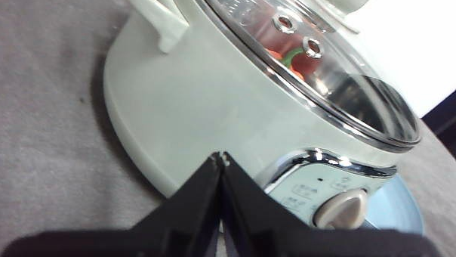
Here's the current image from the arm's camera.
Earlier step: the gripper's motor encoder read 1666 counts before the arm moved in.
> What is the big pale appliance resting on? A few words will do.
A grey surface
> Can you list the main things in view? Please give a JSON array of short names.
["white cooking pot", "clear lid", "control knob", "light blue dish", "grey surface", "black gripper"]
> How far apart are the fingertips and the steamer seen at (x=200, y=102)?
0.09 m
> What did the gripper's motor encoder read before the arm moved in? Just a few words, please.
1666 counts
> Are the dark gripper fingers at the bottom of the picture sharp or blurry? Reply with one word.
Blurry
